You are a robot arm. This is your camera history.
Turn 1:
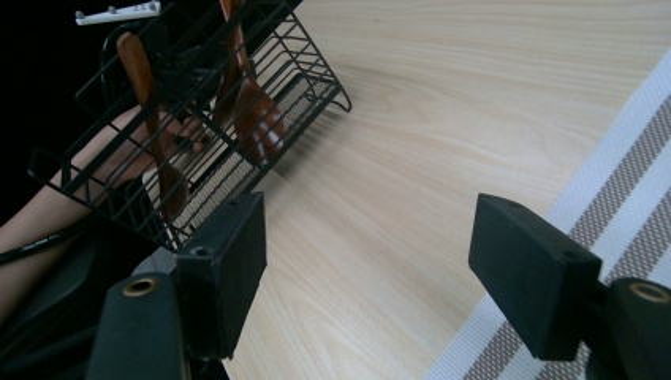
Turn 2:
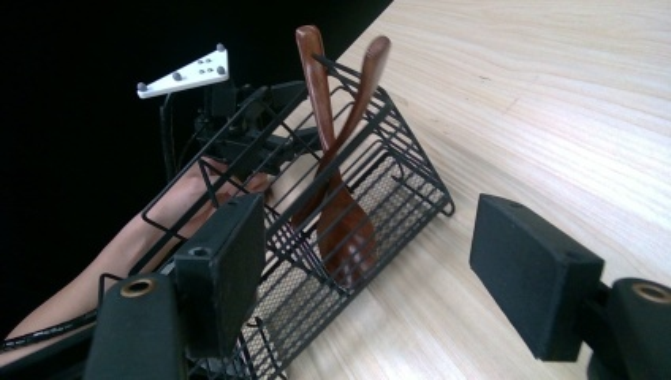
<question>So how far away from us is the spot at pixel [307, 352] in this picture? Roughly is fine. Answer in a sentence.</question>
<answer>In this image, the depth of the spot at pixel [307, 352] is roughly 28 cm.</answer>
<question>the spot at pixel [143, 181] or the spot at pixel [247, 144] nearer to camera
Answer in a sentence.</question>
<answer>Of the spot at pixel [143, 181] and the spot at pixel [247, 144], the one in front from the camera's view is the spot at pixel [247, 144].</answer>
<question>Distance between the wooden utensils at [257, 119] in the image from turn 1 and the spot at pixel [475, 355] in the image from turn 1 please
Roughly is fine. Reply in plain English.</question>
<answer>Straight-line distance, the wooden utensils at [257, 119] in the image from turn 1 to the spot at pixel [475, 355] in the image from turn 1: 23 cm.</answer>
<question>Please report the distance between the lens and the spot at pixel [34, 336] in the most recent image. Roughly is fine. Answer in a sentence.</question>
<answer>The spot at pixel [34, 336] in the most recent image has a depth from the camera of 33 cm.</answer>
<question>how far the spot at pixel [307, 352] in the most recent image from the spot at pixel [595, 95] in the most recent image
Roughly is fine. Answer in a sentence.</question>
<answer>Between the spot at pixel [307, 352] in the most recent image and the spot at pixel [595, 95] in the most recent image, the distance is 30 cm.</answer>
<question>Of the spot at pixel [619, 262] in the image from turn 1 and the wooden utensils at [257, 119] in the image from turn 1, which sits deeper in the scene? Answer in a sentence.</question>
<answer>Between the spot at pixel [619, 262] in the image from turn 1 and the wooden utensils at [257, 119] in the image from turn 1, the object deeper in the scene is the wooden utensils at [257, 119] in the image from turn 1.</answer>
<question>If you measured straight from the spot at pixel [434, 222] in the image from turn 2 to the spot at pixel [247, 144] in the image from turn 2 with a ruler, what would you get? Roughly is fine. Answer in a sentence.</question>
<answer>distance from the spot at pixel [434, 222] in the image from turn 2 to the spot at pixel [247, 144] in the image from turn 2 is roughly 17 cm</answer>
